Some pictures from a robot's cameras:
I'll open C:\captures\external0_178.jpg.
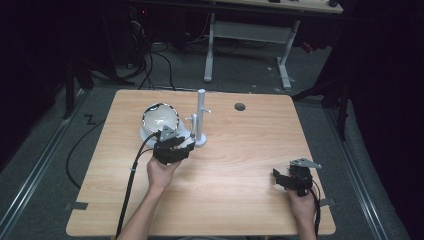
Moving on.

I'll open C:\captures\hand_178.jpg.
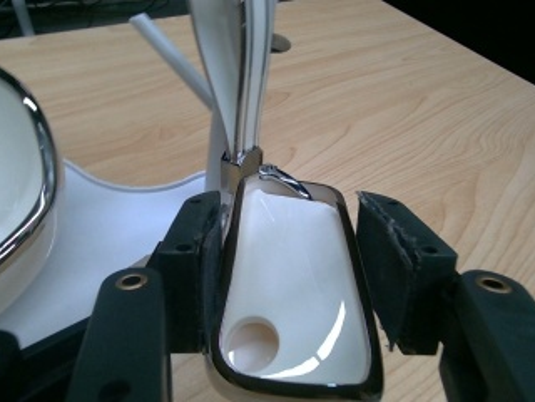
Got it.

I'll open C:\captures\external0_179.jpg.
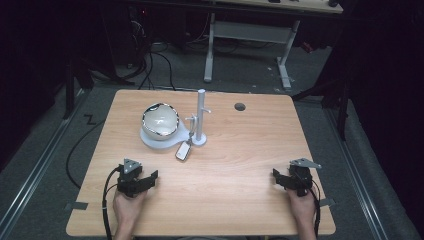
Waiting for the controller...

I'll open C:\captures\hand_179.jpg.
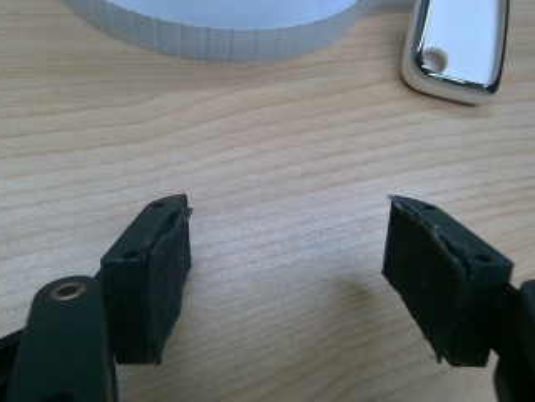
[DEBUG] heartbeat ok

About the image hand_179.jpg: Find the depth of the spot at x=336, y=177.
5.3 inches
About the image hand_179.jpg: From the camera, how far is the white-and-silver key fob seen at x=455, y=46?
6.3 inches
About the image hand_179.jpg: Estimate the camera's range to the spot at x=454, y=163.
5.8 inches
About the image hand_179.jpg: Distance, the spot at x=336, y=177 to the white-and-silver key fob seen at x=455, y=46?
3.4 inches
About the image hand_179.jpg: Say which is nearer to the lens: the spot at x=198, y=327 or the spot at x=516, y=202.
the spot at x=198, y=327
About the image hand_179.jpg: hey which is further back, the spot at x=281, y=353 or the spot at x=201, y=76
the spot at x=201, y=76
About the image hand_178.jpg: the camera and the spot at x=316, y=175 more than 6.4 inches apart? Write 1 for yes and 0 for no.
1
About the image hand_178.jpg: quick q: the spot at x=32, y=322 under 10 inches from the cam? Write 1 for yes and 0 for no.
1
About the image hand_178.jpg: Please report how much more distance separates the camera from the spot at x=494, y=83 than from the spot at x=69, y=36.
3.4 inches
